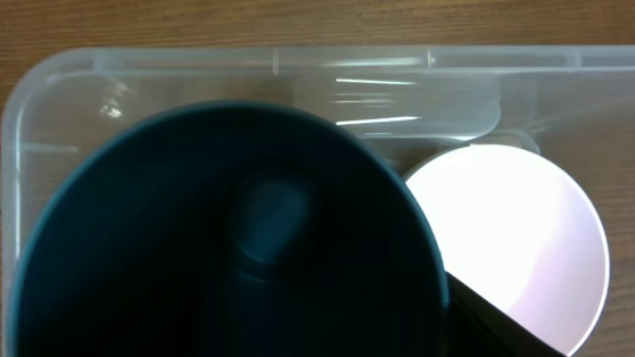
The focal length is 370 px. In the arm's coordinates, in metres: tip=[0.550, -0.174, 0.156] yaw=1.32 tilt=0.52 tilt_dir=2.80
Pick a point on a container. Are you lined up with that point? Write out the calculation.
Container: pixel (574, 102)
Spot straight below the gripper: (302, 217)
Error right in the picture ≈ 0.194 m
Error up in the picture ≈ 0.083 m
Picture right, in the arm's axes = (cos(yaw), sin(yaw)) = (cos(1.32), sin(1.32)) = (0.248, 0.969)
Picture up, in the arm's axes = (-sin(yaw), cos(yaw)) = (-0.969, 0.248)
Move = error right × picture right + error up × picture up = 0.194 × (0.248, 0.969) + 0.083 × (-0.969, 0.248) = (-0.032, 0.209) m
Goal = tip + move = (0.550, -0.174) + (-0.032, 0.209) = (0.518, 0.035) m
Length of the move = √((-0.032)² + 0.209²) = 0.211 m
Lined up (within 0.02 m)? 0.211 ≥ 0.02, so no
